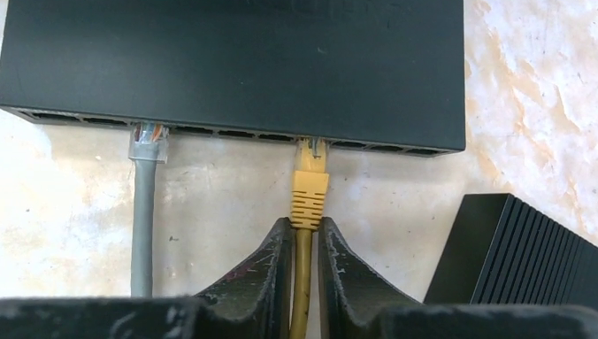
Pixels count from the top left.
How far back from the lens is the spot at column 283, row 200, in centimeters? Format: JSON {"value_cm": 15.4}
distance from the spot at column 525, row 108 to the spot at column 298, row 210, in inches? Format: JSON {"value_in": 5.2}
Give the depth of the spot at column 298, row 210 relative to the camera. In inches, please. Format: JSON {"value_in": 5.4}
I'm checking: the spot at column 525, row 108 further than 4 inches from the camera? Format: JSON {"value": true}
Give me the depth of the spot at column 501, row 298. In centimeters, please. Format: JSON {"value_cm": 14.1}
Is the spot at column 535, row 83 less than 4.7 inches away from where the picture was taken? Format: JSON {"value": false}
